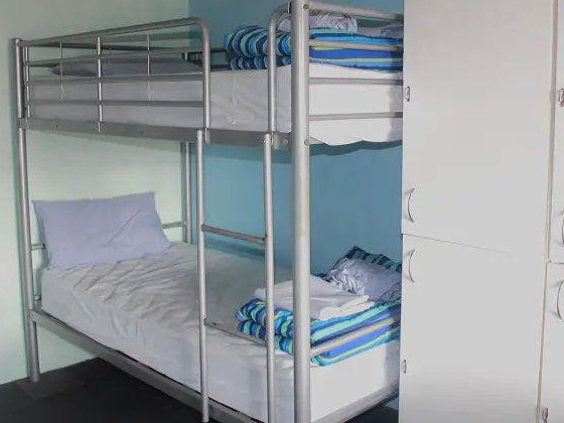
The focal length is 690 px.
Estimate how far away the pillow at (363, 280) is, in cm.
275.4
